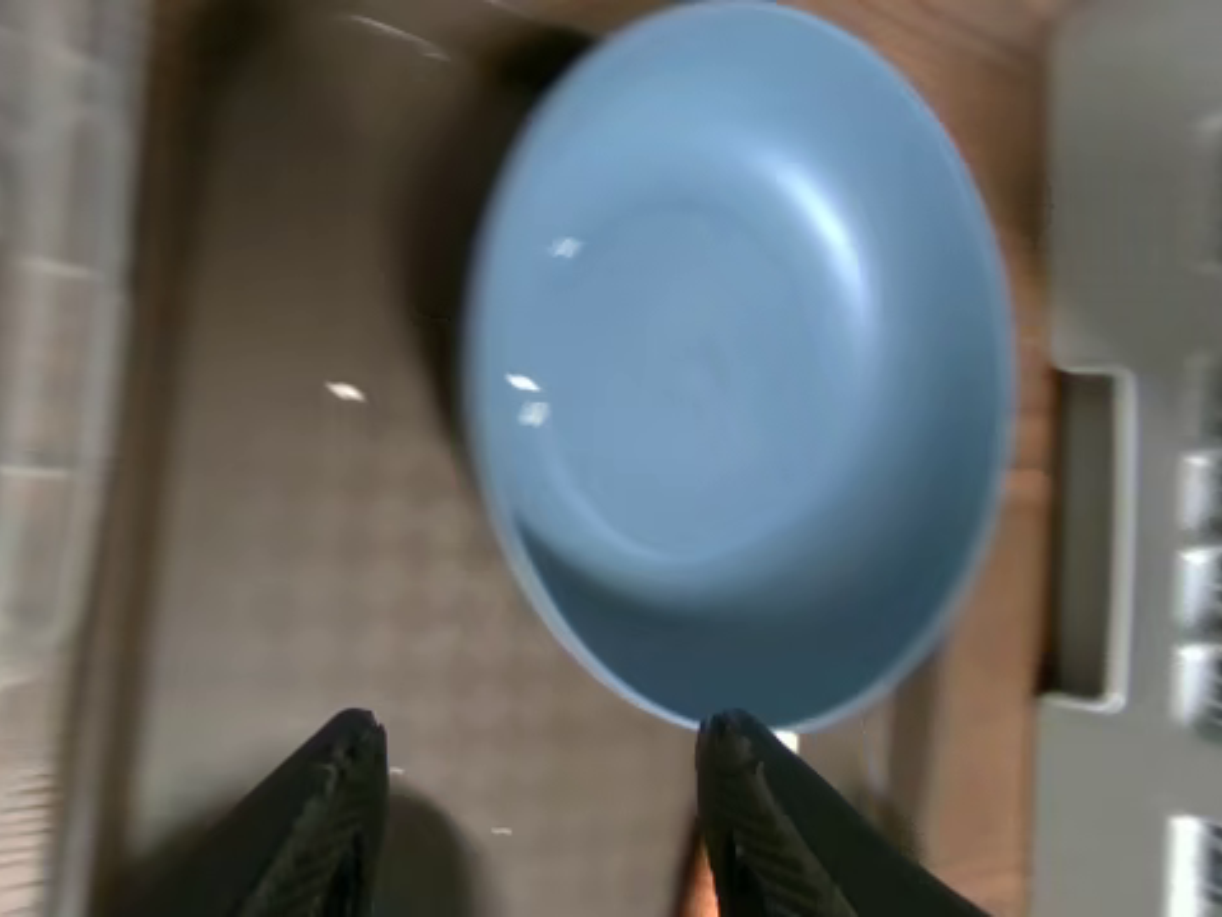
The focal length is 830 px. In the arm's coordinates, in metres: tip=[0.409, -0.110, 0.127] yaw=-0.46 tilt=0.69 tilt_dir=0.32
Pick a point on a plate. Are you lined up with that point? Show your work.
Plate: at (739, 327)
Spot straight below the gripper: (271, 594)
Error right in the picture ≈ 0.152 m
Error up in the picture ≈ 0.081 m
Picture right, in the arm's axes = (cos(yaw), sin(yaw)) = (cos(-0.46), sin(-0.46)) = (0.896, -0.444)
Picture up, in the arm's axes = (-sin(yaw), cos(yaw)) = (0.444, 0.896)
Move = error right × picture right + error up × picture up = 0.152 × (0.896, -0.444) + 0.081 × (0.444, 0.896) = (0.172, 0.005) m
Goal = tip + move = (0.409, -0.110) + (0.172, 0.005) = (0.581, -0.105) m
Length of the move = √(0.172² + 0.005²) = 0.172 m
Lined up (within 0.02 m)? 0.172 ≥ 0.02, so no
